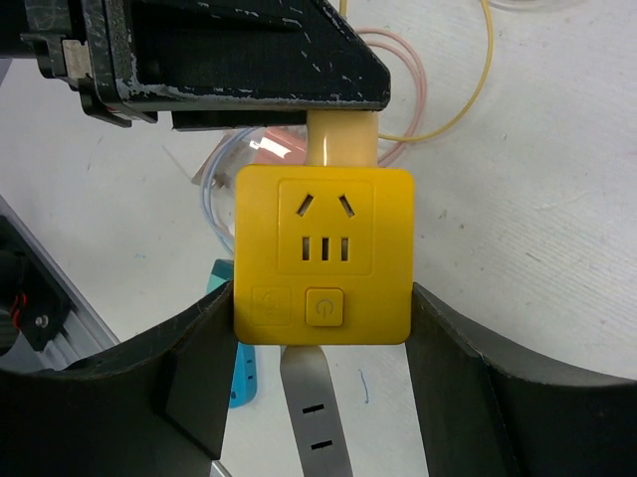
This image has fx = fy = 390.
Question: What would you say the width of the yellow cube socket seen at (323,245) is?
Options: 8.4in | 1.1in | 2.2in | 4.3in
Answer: 2.2in

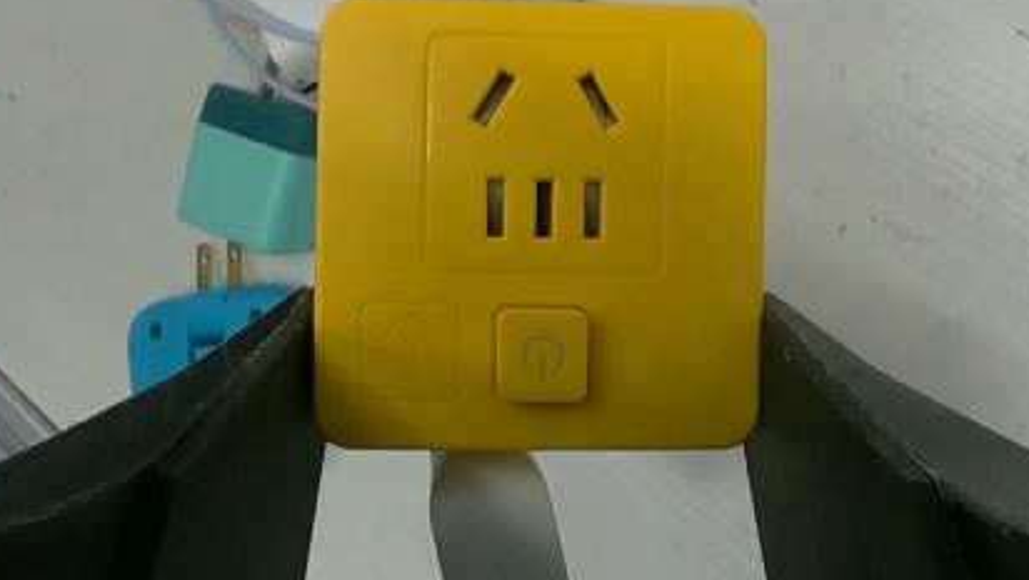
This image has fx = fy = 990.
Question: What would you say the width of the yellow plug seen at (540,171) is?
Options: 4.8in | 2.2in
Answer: 2.2in

